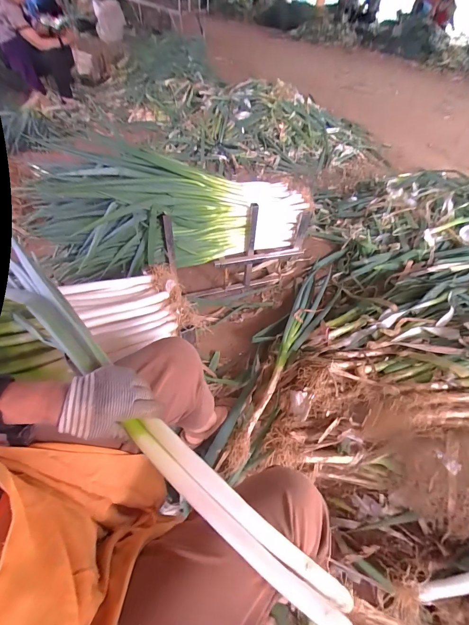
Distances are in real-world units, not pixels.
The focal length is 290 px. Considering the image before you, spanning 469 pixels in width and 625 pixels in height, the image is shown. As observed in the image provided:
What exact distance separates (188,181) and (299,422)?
79.0 cm

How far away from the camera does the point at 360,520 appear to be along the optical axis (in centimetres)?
75.4

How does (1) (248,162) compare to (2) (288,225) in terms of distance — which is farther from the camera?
(1) (248,162)

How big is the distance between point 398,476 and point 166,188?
0.993m

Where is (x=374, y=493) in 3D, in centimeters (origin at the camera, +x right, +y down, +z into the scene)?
(37.0, 48.0, 78.1)

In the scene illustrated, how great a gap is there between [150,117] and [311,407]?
212.3 centimetres

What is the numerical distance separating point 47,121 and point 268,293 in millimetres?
1593

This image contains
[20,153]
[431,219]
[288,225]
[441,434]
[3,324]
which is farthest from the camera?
[20,153]

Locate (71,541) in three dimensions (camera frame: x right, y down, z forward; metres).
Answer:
(-0.170, 0.240, 0.308)

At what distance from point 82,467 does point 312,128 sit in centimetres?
236.6

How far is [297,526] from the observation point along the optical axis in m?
0.353

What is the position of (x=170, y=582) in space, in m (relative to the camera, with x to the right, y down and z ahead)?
(-0.069, 0.291, 0.317)

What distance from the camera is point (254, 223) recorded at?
106.1cm

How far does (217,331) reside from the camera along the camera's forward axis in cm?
114.8

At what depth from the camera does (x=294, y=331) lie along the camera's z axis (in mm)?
1056

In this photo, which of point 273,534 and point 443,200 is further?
point 443,200

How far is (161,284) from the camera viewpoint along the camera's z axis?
0.792 meters

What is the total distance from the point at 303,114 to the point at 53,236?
1.899m

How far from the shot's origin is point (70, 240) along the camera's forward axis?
0.851 meters

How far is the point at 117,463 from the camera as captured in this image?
42.7 cm

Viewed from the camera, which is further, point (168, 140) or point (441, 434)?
point (168, 140)

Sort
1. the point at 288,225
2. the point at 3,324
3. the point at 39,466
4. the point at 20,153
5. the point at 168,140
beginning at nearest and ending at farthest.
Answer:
the point at 39,466
the point at 3,324
the point at 288,225
the point at 20,153
the point at 168,140

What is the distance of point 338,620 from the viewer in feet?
0.957
